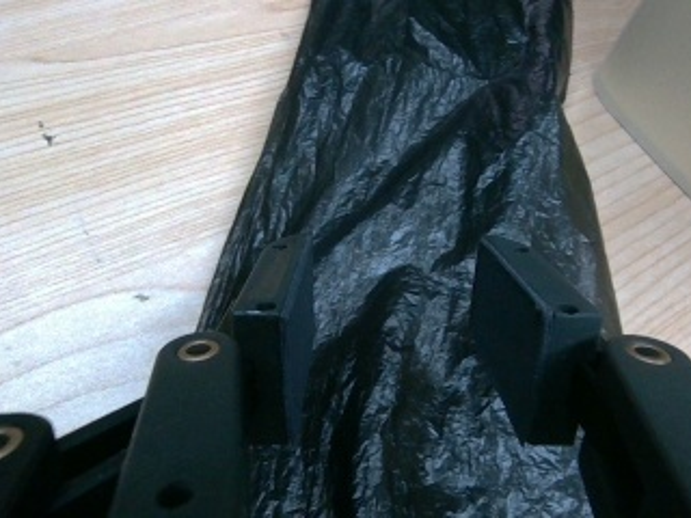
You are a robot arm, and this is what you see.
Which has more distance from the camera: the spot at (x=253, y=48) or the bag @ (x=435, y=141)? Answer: I'd go with the spot at (x=253, y=48).
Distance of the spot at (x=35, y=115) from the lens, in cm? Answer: The depth is 15.7 cm.
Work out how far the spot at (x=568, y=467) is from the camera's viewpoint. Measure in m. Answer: 0.107 m.
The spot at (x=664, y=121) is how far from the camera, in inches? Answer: Around 6.9 in.
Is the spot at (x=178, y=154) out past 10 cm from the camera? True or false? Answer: true
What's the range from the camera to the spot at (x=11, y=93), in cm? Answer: It's about 16.0 cm away.
